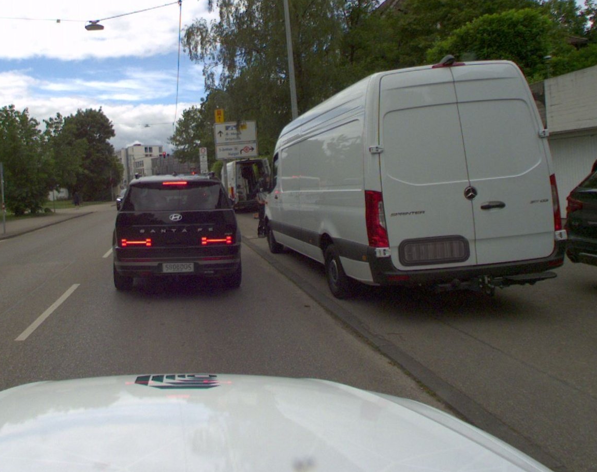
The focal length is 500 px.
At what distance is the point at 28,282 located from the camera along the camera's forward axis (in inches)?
299

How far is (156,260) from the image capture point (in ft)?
20.9

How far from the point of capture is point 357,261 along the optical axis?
5.97m

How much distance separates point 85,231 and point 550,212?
1583 cm

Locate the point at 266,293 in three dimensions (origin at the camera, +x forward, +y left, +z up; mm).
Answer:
(7248, 505, -788)

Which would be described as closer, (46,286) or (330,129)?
(330,129)

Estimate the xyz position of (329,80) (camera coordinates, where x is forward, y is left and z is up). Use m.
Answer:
(19.89, -1.06, 5.96)

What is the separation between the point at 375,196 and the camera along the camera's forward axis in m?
5.51

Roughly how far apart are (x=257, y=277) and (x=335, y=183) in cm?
262

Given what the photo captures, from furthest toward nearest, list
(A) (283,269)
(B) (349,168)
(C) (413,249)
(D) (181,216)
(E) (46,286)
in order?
1. (A) (283,269)
2. (E) (46,286)
3. (D) (181,216)
4. (B) (349,168)
5. (C) (413,249)

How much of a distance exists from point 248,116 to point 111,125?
36.5 metres

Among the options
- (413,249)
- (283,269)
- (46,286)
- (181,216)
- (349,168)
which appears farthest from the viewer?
(283,269)

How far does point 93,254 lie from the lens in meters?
10.8

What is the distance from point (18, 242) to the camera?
615 inches

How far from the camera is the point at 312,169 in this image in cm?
739

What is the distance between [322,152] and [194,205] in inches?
72.0

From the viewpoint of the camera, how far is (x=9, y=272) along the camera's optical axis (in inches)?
339

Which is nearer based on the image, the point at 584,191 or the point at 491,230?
the point at 491,230

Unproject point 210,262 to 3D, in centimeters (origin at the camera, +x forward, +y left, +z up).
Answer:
(673, 121, -35)

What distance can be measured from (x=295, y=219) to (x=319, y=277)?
1.07 meters

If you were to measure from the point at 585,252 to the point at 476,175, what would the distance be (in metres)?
2.00

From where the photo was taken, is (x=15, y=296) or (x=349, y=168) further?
(x=15, y=296)

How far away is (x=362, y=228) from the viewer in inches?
225
